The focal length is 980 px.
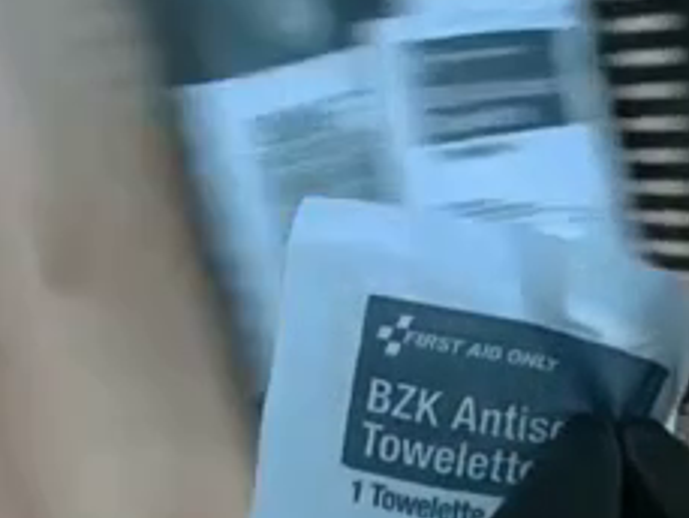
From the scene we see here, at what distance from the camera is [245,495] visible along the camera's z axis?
0.198 meters

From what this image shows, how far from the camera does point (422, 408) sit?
108 millimetres

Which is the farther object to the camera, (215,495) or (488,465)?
(215,495)

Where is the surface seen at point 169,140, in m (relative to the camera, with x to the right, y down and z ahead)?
(-0.030, -0.021, 0.182)

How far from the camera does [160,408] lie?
0.623 ft

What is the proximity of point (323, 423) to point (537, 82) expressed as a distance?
0.104 metres

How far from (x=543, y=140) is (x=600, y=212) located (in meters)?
0.020

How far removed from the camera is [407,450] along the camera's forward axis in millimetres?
108

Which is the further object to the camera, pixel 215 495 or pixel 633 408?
pixel 215 495

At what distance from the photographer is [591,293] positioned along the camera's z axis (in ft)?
0.340

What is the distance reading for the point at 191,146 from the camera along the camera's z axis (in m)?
0.181

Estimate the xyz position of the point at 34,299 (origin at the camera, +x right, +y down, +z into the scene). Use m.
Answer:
(-0.052, 0.007, 0.180)

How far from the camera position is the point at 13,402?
181mm

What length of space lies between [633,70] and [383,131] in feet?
0.174

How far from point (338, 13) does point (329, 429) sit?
9.9 centimetres

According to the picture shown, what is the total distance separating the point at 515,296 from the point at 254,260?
0.275 ft

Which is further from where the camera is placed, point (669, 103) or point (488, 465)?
point (669, 103)

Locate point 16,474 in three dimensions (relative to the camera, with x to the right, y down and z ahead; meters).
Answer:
(-0.056, 0.038, 0.183)

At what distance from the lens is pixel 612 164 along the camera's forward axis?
7.77 inches

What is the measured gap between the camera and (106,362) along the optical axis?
185 millimetres

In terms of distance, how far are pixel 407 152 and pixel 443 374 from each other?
0.085 m
